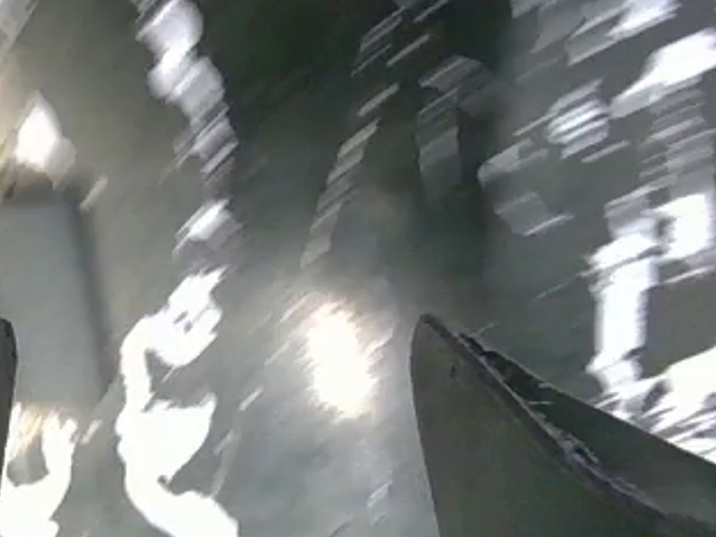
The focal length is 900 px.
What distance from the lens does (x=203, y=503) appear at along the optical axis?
9.57 inches

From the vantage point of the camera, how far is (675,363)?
0.778ft

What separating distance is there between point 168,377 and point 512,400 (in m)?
0.137

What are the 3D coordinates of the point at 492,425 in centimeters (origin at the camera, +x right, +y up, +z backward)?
(1.5, -1.8, -11.0)

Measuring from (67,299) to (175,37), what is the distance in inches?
2.78

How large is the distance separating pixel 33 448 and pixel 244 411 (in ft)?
0.191

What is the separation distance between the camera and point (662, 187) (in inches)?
8.67

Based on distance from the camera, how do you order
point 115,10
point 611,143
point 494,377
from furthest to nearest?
point 611,143 > point 115,10 > point 494,377

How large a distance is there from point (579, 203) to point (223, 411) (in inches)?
4.02

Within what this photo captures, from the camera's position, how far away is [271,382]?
231mm

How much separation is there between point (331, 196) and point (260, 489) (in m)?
0.084

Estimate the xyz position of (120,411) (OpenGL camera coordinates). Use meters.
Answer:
(-0.062, -0.038, -0.231)

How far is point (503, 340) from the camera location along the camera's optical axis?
232 millimetres

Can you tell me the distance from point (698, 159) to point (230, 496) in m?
0.144

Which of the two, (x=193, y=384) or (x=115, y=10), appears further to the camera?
(x=193, y=384)

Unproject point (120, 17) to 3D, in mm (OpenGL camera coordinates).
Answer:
(-54, 57, -196)

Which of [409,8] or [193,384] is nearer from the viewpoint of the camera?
[409,8]

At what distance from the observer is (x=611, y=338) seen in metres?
0.234

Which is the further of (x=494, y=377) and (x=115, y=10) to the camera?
(x=115, y=10)

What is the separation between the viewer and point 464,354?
0.126 m

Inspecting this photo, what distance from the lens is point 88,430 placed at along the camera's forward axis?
0.764 ft

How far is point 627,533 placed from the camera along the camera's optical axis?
75 mm

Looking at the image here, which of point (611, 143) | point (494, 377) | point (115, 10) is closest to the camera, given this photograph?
point (494, 377)
